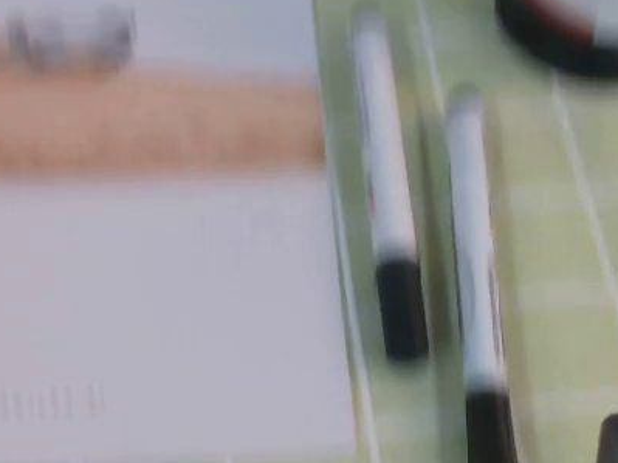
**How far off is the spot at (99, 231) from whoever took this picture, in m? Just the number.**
0.344

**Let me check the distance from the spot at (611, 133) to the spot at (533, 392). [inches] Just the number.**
4.6

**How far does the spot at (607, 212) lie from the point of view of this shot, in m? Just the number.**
0.353

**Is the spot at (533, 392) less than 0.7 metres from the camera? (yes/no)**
Yes.

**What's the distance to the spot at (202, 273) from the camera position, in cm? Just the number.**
33.6

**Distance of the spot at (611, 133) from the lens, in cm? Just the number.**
37.2

